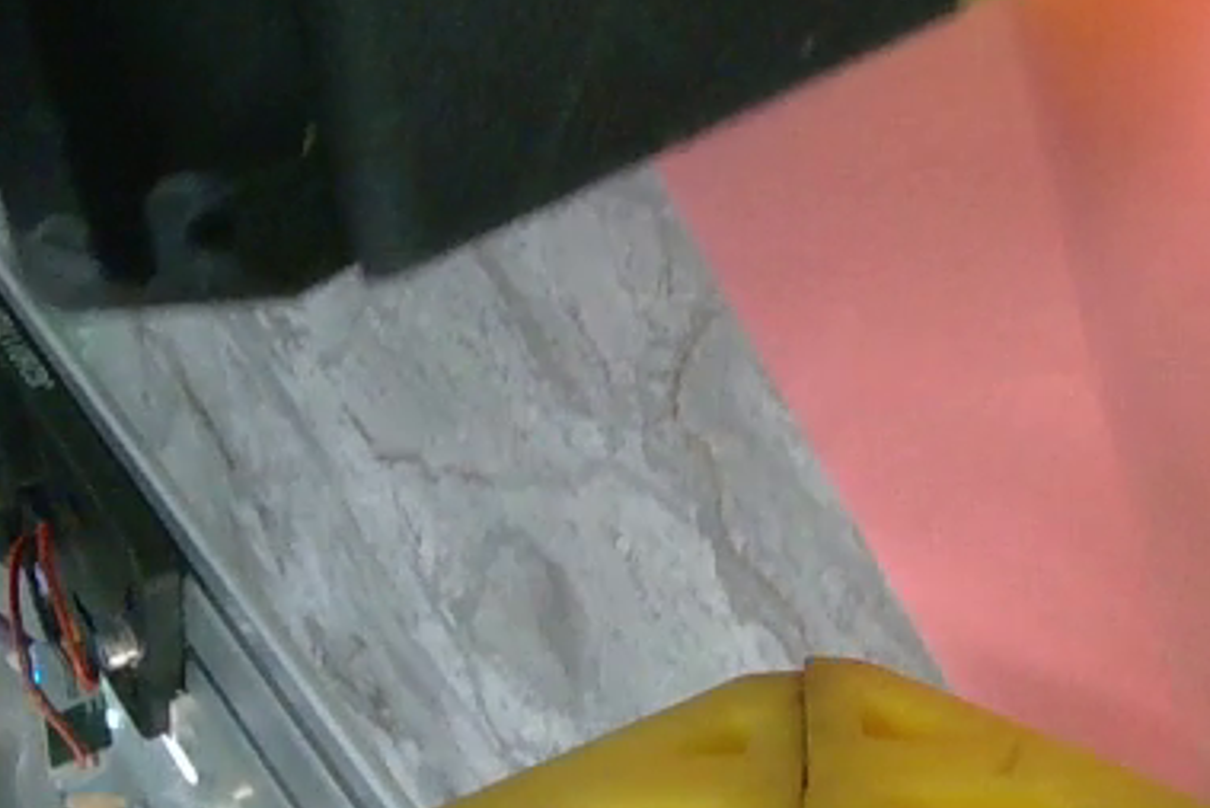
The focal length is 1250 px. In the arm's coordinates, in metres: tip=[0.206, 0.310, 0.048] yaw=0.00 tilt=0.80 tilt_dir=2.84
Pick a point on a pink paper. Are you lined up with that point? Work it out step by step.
Pink paper: pixel (1205, 289)
Where the gripper would land if it went straight down: (1057, 573)
Offset right in the picture: about 0.014 m
Offset up in the picture: about 0.029 m
Picture right, in the arm's axes = (cos(yaw), sin(yaw)) = (cos(0.00), sin(0.00)) = (1.000, 0.000)
Picture up, in the arm's axes = (-sin(yaw), cos(yaw)) = (0.000, 1.000)
Move = offset right * picture right + offset up * picture up = 0.014 * (1.000, 0.000) + 0.029 * (0.000, 1.000) = (0.014, 0.029) m
Target = tip + move = (0.206, 0.310) + (0.014, 0.029) = (0.220, 0.339) m
Distance to move = sqrt(0.014^2 + 0.029^2) = 0.032 m
Lined up (within 0.02 m)? 0.032 >= 0.02, so no
